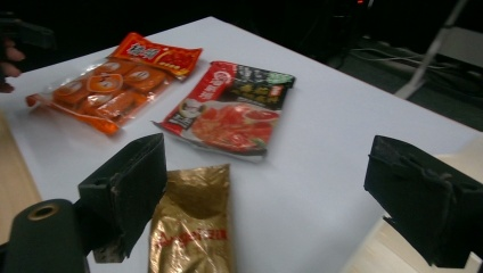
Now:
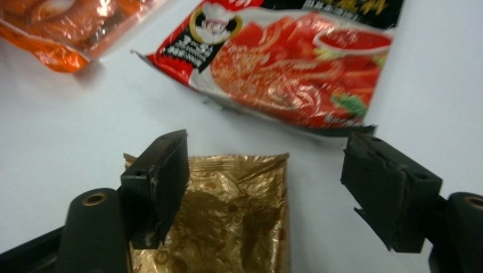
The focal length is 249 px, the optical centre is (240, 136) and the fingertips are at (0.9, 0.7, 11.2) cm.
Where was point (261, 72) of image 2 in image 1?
[216, 130]
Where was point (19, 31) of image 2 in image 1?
[73, 112]
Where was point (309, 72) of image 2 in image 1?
[238, 128]
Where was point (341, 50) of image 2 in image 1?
[254, 120]
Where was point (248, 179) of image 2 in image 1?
[211, 176]
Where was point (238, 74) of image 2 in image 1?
[205, 131]
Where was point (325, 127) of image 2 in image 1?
[246, 151]
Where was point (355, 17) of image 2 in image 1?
[263, 105]
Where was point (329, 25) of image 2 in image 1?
[249, 109]
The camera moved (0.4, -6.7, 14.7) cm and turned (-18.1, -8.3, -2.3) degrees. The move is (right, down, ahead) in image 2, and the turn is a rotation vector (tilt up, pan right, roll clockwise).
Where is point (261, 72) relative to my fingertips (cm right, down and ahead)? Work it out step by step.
In image 1: (216, 130)
Lens distortion: small
With the camera's turn undone = (216, 130) rotated by (18.1, 8.3, 2.3) degrees = (254, 48)
Shift in y = 48 − 72 = -24 px
Pixels from centre = 48 − 136 = -88 px
Depth = (focal length × move down − pixels from centre × move ahead) / shift = (249 × (-6.7) − (-88) × 14.7) / (-24) = (-1668.3 − (-1293.6)) / (-24) = -374.7 / (-24) = 15.6 cm
Right of the camera = (x − centre x) × depth / focal length = (261 − 240) × 15.6 / 249 = 1.3 cm
Down from the camera = (y − centre y) × depth / focal length = (72 − 136) × 15.6 / 249 = -4.0 cm
Offset = (right, down, depth) − fingertips = (1.3, -4.0, 15.6) − (0.9, 0.7, 11.2) = (0.4, -4.7, 4.4) cm
Would closing now pinch that exact spot? no
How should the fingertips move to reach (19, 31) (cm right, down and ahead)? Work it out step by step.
In image 1: (73, 112)
Lens distortion: small
With the camera's turn undone = (73, 112) rotated by (18.1, 8.3, 2.3) degrees = (112, 27)
Shift in x = 112 − 19 = 93 px
Pixels from centre = 112 − 240 = -128 px
Depth = (focal length × move right − pixels from centre × move ahead) / shift = (249 × 0.4 − (-128) × 14.7) / 93 = (99.6 − (-1881.6)) / 93 = 1981.2 / 93 = 21.3 cm
Right of the camera ≈ -19.1 cm
Down from the camera ≈ -9.1 cm
Offset = (right, down, depth) − fingertips = (-19.1, -9.1, 21.3) − (0.9, 0.7, 11.2) = (-20.0, -9.8, 10.1) cm
Would closing now pinch that exact spot? no
